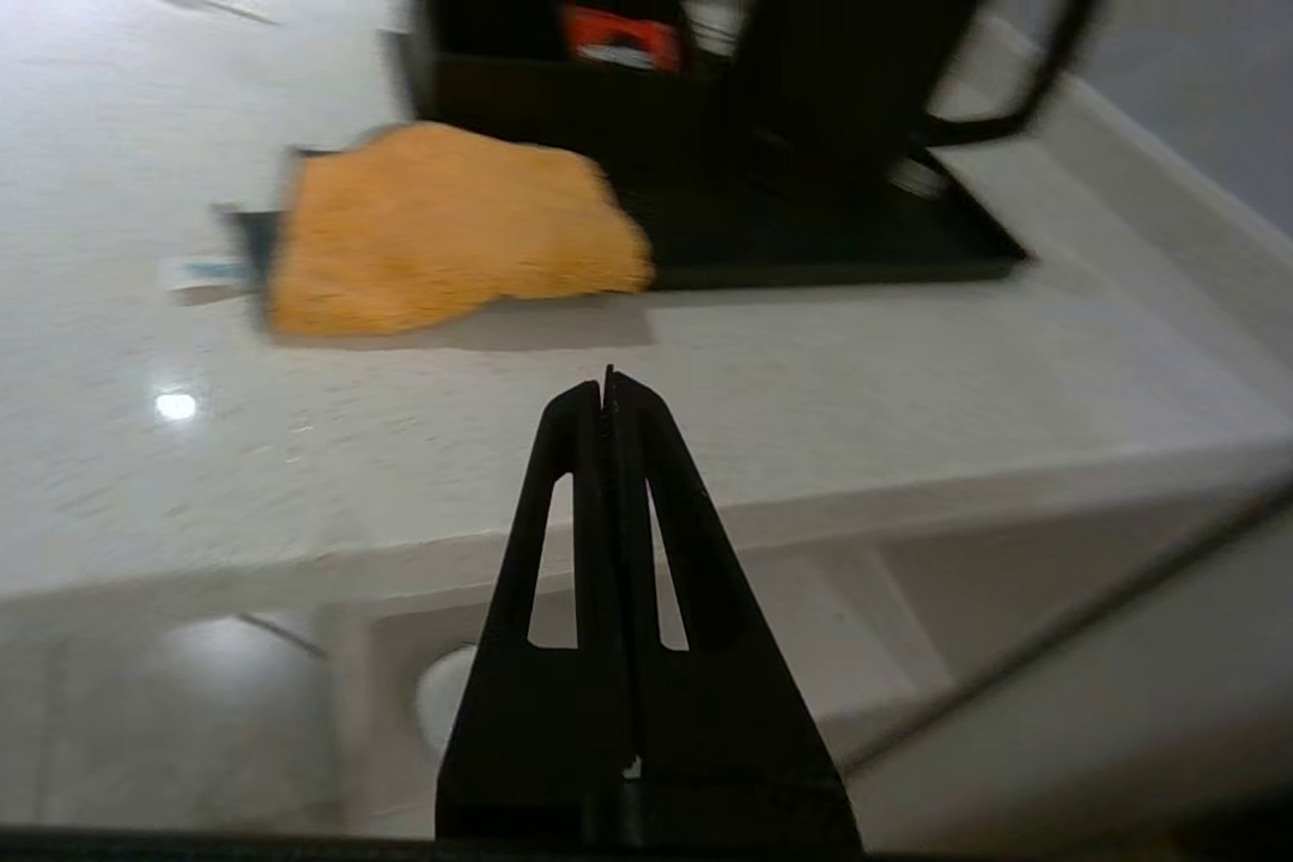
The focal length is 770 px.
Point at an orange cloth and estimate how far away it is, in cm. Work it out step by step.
Location: (444, 219)
Edge pixels: (278, 249), (611, 193)
Size in the image = √((611 - 278)² + (249 - 193)²) = 338 px
Physical size ≈ 16.5 cm
Distance from the camera = focal length × physical size / size in the image = 770 × 16.5 / 338 = 37.6 cm
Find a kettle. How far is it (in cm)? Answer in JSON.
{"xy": [838, 64], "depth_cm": 41.4}
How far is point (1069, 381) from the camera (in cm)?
40.4
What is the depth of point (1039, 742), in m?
0.635
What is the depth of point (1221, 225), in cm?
48.0
